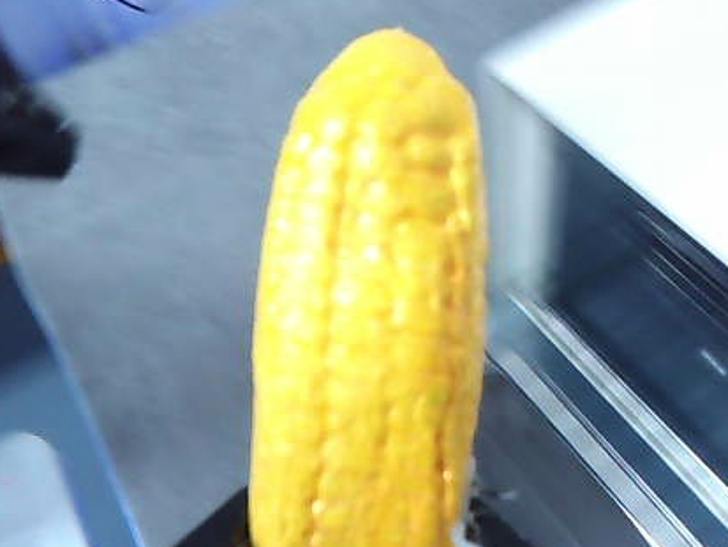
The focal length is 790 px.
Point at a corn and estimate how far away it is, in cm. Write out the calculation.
Pixel: (367, 359)
Edge pixels: (255, 402), (476, 414)
Size in pixels = sqrt((476 - 255)**2 + (414 - 402)**2) = 221 px
Actual size ~ 3.0 cm
Depth = focal length * actual size / size in pixels = 790 * 3.0 / 221 = 10.7 cm
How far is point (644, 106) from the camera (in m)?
0.324
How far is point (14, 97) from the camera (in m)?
0.169
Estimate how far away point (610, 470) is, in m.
0.459
